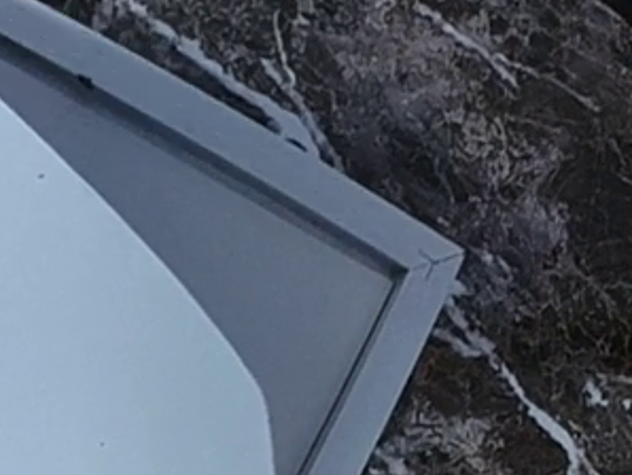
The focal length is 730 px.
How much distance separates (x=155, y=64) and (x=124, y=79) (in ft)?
0.070

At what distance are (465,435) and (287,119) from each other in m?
0.119

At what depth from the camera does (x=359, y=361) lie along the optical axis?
0.213 metres

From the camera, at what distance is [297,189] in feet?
0.694

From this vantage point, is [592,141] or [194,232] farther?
[592,141]

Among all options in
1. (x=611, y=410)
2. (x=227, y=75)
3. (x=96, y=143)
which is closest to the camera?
(x=96, y=143)

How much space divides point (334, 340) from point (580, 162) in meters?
0.121

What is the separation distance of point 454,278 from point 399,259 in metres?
0.020

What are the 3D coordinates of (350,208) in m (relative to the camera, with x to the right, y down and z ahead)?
(0.010, -0.008, 0.216)

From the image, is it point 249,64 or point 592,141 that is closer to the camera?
point 249,64

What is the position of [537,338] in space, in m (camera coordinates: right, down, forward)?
(0.078, 0.035, 0.246)

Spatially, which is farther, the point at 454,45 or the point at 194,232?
the point at 454,45

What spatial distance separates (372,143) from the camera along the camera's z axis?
0.780 feet

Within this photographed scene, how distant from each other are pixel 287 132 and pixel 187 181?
0.039m

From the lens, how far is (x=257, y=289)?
21.3 cm

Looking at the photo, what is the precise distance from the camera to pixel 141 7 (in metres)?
0.222

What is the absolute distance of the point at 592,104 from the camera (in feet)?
0.879

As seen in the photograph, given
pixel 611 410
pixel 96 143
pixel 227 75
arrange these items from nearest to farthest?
pixel 96 143
pixel 227 75
pixel 611 410

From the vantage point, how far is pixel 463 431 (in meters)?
0.233

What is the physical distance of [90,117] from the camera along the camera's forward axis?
0.204 metres

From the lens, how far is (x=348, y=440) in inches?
8.13

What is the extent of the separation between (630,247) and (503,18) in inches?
3.91

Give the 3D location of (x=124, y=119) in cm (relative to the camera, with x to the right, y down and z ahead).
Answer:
(-5.6, -3.5, 20.6)
